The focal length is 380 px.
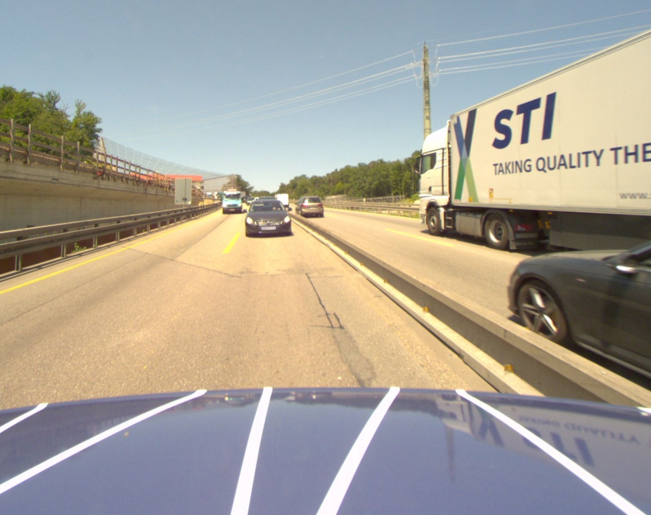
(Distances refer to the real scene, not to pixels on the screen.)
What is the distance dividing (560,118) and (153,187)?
107 ft

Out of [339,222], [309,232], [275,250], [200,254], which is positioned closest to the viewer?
[200,254]

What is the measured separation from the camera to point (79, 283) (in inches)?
285

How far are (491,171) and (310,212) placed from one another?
1551 centimetres

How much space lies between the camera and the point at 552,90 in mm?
8025

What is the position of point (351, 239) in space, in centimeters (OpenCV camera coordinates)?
(89, -75, 1487)

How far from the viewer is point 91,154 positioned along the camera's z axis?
62.1 feet

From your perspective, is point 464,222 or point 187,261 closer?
point 187,261

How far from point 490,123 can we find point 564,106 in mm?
2436

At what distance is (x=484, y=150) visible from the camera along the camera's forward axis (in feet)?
34.8

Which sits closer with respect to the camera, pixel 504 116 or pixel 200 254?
pixel 504 116

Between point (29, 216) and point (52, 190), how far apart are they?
60.9 inches

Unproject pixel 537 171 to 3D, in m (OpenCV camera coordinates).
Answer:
(4.49, -1.92, 8.76)

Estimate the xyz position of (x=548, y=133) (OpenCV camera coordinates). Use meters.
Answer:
(4.54, -2.63, 8.31)

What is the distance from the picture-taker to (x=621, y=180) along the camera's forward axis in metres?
6.94

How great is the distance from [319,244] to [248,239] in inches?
135

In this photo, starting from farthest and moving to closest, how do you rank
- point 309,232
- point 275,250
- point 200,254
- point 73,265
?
point 309,232, point 275,250, point 200,254, point 73,265

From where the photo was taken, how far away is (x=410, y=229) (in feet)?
60.4

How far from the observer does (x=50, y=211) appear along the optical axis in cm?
1699

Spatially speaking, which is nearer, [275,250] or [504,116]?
[504,116]

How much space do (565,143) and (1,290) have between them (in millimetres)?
11505

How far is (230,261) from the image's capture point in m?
9.69

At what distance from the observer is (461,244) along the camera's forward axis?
42.0 feet
